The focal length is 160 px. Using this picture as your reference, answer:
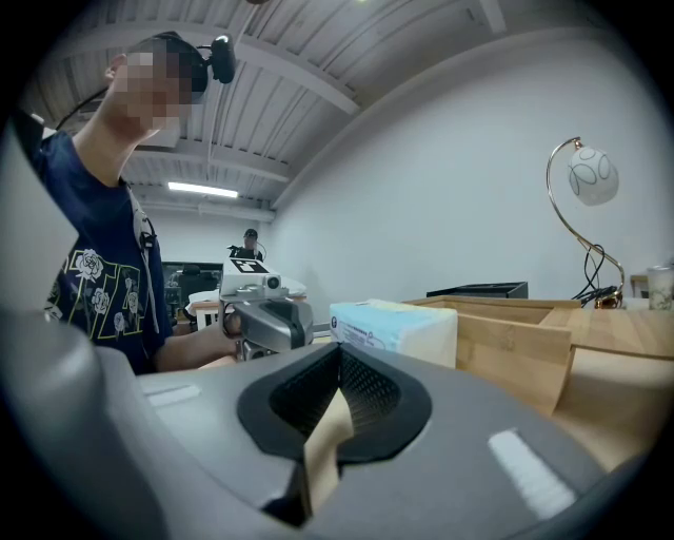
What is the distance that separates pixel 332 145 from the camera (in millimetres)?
1756

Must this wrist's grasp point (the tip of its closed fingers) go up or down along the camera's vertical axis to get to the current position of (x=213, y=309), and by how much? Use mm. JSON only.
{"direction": "down", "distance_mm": 237}

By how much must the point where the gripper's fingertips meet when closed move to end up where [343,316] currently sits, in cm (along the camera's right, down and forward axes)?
(1.3, -0.2, 5.0)

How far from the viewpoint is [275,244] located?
316.3cm

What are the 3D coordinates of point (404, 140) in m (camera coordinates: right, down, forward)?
(0.568, -1.068, 1.088)

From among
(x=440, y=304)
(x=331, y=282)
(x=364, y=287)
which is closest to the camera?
(x=440, y=304)

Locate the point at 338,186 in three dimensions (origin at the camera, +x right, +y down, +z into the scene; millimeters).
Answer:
(6, -926, 1720)

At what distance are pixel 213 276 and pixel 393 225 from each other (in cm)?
381.7

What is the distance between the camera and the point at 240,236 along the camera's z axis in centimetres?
350.1

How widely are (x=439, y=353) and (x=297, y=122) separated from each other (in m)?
2.699

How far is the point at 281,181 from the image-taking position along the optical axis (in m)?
2.853

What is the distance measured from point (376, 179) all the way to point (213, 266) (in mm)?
3721

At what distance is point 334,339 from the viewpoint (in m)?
0.183

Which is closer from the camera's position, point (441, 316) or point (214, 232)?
point (441, 316)

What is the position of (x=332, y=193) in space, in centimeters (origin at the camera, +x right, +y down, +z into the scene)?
(-6.9, -87.3, 180.6)

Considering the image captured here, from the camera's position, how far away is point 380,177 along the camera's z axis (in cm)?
129.7

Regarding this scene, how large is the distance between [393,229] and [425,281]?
47.8 centimetres

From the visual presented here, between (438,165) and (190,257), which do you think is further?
(190,257)

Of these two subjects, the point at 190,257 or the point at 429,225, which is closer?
the point at 429,225

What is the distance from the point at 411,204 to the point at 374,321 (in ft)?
4.050

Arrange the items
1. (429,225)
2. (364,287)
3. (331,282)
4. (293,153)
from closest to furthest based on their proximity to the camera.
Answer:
(429,225) < (364,287) < (331,282) < (293,153)

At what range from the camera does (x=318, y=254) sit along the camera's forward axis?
2009mm

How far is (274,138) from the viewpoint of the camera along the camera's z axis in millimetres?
1931

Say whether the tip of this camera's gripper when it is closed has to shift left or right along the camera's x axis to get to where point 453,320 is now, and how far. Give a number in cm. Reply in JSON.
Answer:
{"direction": "right", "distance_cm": 9.8}

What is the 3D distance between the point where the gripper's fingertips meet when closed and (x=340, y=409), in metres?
0.115

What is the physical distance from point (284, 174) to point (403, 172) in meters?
2.174

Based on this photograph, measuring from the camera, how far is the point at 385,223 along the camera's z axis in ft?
4.197
